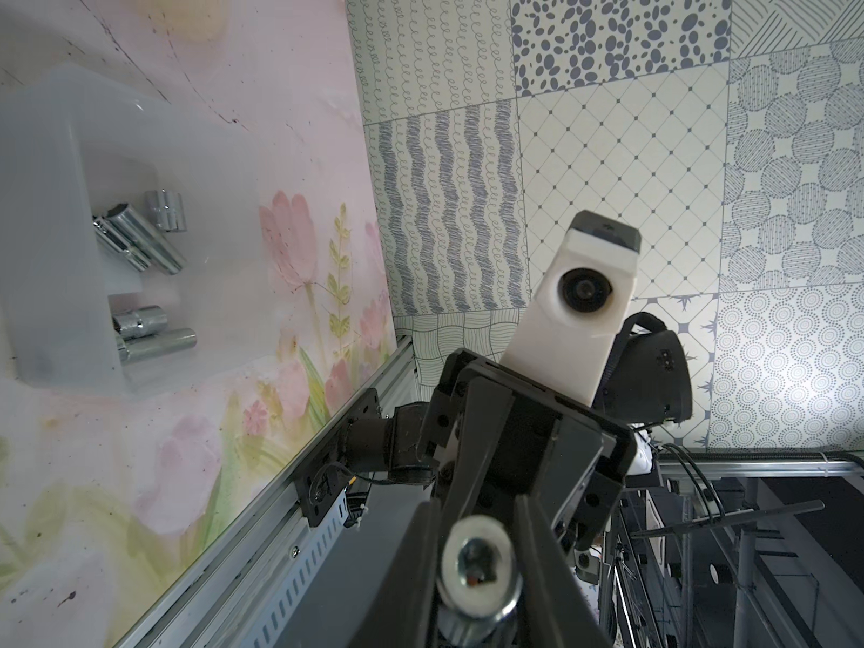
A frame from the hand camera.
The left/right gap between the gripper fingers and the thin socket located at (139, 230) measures 217 millimeters to the left.
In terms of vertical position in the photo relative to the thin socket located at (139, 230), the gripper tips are further down.
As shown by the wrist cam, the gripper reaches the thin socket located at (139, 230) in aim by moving up.
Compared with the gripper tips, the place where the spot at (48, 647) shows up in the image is lower.
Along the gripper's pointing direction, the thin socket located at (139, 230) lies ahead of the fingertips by 170 millimeters.
